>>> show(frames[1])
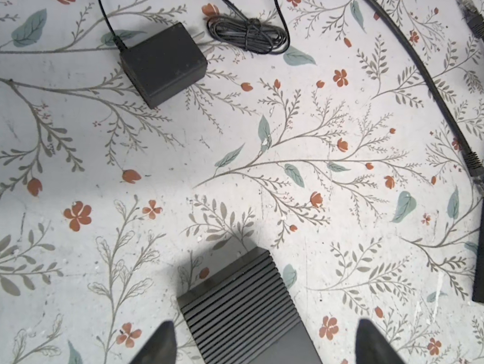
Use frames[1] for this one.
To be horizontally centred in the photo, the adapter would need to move right.
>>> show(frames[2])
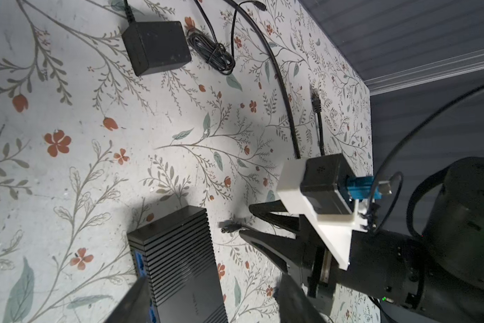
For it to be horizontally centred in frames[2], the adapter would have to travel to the right.
